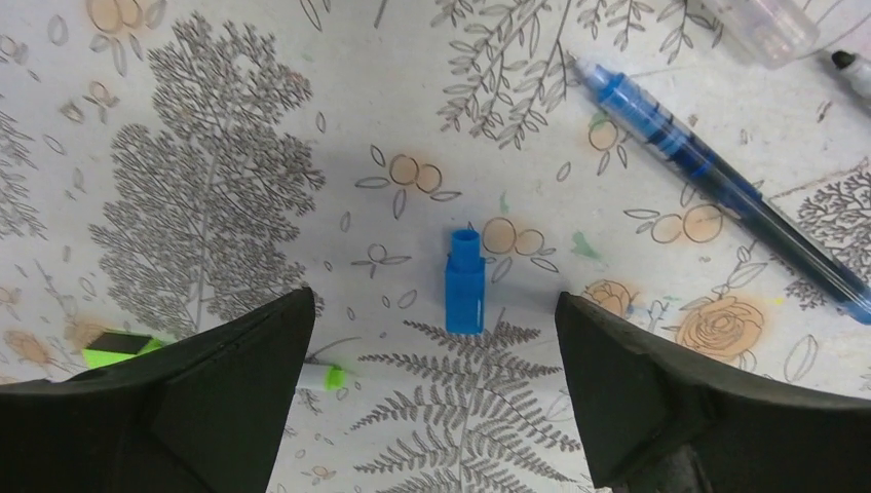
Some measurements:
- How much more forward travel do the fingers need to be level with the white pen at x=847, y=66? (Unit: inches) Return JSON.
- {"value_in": 0.7}
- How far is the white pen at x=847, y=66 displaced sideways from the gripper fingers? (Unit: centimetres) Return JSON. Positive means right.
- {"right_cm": 9.9}
